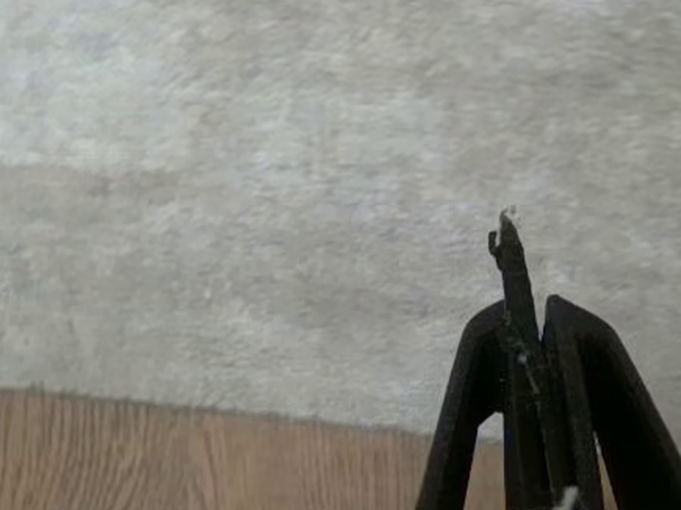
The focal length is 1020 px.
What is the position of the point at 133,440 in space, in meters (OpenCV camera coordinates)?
(-0.105, 0.097, 0.537)

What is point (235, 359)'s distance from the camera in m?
0.503

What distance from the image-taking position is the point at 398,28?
1.466 ft

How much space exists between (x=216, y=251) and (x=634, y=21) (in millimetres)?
212

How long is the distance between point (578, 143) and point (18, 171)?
0.255m

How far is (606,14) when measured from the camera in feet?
1.419

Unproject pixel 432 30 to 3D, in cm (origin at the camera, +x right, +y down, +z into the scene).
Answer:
(4.1, -9.4, 44.5)

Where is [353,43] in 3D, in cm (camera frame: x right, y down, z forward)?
(0.7, -8.9, 45.2)

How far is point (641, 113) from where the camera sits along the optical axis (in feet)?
1.448

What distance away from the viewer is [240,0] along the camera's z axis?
454mm

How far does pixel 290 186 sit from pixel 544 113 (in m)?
0.118

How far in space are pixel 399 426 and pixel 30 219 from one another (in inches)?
7.84

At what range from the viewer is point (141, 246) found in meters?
0.495

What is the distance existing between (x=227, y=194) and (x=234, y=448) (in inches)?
5.31

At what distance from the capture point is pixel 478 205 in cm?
46.3

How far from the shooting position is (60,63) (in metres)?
0.475

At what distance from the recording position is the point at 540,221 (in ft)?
1.512
